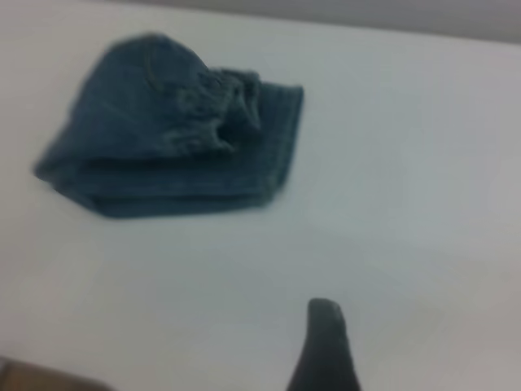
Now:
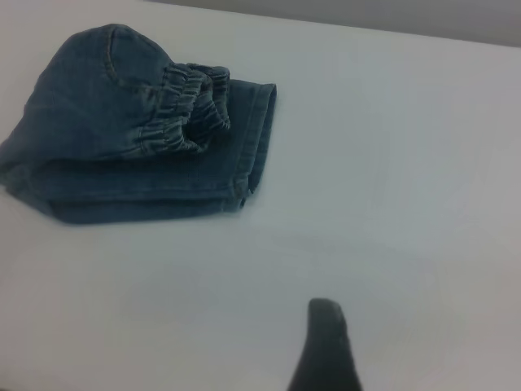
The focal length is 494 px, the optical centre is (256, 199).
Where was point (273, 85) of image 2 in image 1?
[301, 87]
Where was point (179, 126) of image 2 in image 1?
[213, 127]
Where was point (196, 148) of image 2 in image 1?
[228, 148]
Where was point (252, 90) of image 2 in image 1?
[280, 92]
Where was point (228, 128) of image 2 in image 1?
[258, 128]
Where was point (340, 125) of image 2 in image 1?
[365, 126]
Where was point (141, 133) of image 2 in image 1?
[177, 134]
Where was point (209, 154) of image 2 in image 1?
[240, 153]
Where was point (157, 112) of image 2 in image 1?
[192, 114]
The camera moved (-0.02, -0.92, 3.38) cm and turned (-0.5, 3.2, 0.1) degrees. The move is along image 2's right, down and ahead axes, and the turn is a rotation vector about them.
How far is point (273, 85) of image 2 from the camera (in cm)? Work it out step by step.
Same point in image 1: (301, 87)
Lens distortion: small
Without the rotation = (301, 87) rotated by (0.5, -3.2, -0.1) degrees = (273, 83)
Parallax in y = 83 - 85 = -2 px, too small to triangulate
Depth by eye ≈ 62.9 cm
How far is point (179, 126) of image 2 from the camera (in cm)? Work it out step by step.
Same point in image 1: (213, 127)
Lens distortion: small
Without the rotation = (213, 127) rotated by (0.5, -3.2, -0.1) degrees = (185, 122)
Parallax in x = 185 - 179 = 6 px, too small to triangulate
Depth by eye ≈ 50.6 cm
